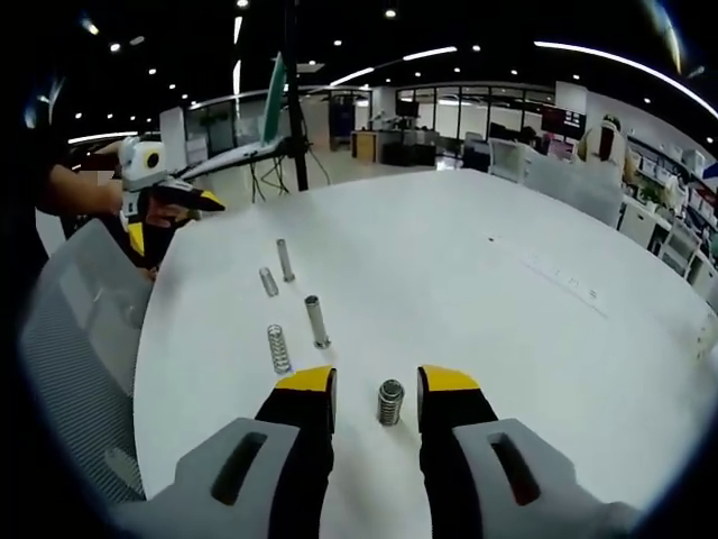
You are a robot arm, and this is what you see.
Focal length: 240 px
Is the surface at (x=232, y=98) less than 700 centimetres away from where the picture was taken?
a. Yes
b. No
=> a
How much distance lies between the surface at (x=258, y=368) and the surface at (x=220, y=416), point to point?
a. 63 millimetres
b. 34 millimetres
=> a
